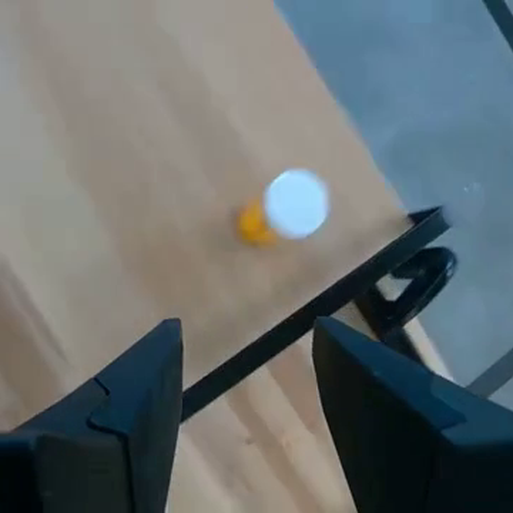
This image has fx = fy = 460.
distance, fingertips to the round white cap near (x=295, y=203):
9.0 cm
